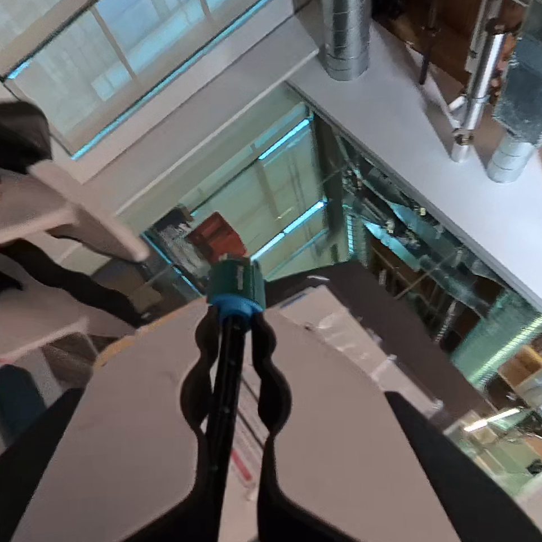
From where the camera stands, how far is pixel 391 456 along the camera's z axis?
0.076m

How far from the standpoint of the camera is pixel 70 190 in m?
0.177

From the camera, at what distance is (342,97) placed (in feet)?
11.819

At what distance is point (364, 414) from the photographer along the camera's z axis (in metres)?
0.086

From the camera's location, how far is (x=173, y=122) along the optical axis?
3.665 m

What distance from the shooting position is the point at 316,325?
1.886 feet

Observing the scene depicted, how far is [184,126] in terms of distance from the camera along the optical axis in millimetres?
3632

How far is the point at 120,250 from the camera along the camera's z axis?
178 mm

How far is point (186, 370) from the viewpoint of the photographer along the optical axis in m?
0.097
